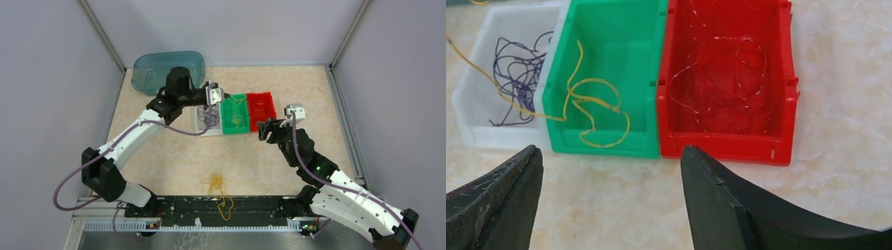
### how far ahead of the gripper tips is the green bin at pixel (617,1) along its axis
0.281 m.

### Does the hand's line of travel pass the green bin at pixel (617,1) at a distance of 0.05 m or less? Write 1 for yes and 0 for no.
0

